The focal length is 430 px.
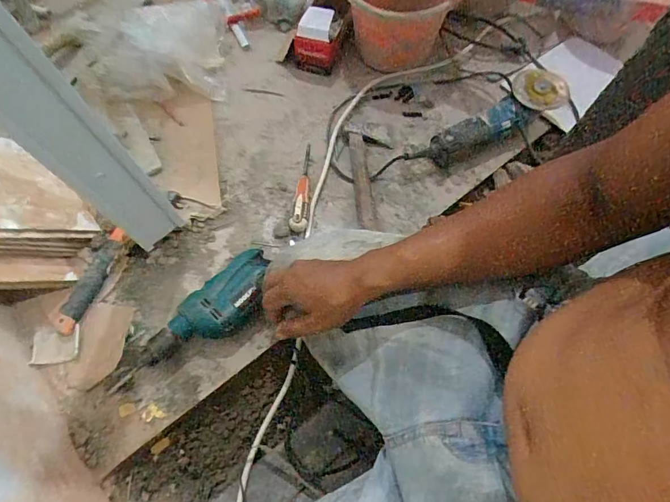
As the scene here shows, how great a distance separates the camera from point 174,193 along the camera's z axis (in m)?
0.75

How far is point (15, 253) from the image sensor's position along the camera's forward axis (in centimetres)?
61.5

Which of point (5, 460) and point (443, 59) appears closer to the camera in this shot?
point (5, 460)

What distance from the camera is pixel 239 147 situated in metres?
0.82

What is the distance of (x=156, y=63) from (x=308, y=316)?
656 mm

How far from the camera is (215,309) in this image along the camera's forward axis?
2.083ft

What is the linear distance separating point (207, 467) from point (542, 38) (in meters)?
1.04

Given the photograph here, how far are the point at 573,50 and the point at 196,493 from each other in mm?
1122

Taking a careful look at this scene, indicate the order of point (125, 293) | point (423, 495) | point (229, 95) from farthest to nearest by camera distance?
point (229, 95) → point (125, 293) → point (423, 495)

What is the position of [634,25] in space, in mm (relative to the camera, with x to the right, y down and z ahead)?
(629, -478, 963)

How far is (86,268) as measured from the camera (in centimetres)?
69.6

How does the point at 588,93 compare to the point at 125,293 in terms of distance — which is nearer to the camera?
the point at 125,293

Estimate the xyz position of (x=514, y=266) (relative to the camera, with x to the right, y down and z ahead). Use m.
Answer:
(0.171, 0.014, 0.430)

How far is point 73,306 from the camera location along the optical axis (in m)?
0.65

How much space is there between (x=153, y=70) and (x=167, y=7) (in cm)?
14.6

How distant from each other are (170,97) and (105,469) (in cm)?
67.3

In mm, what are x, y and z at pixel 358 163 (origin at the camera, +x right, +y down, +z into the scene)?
(41, -159, 787)

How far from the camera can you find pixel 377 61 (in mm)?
900

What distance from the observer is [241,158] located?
32.05 inches

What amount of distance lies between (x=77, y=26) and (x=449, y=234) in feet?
2.52

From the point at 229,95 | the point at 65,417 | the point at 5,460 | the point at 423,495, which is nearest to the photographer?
the point at 423,495

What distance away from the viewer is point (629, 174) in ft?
1.26

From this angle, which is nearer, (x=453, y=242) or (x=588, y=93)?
(x=453, y=242)
